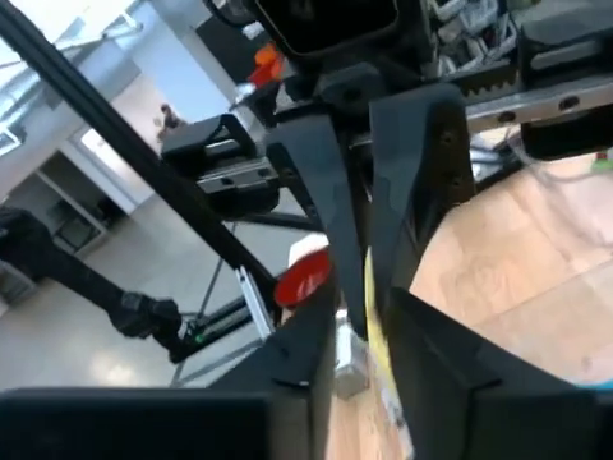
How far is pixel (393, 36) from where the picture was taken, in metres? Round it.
Measured from the camera, pixel (393, 36) is 0.16 m away.
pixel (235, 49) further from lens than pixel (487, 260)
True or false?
true
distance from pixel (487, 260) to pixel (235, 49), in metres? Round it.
The real-world distance between pixel (487, 260) and pixel (235, 49) is approximately 4.45 m.
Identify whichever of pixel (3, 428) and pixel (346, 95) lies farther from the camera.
Given pixel (3, 428) and pixel (346, 95), the farther one from the lens is pixel (346, 95).
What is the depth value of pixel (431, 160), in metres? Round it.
From where the picture was taken, pixel (431, 160) is about 0.16 m away.
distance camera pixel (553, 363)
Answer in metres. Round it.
Measured from the camera, pixel (553, 363) is 0.37 m away.
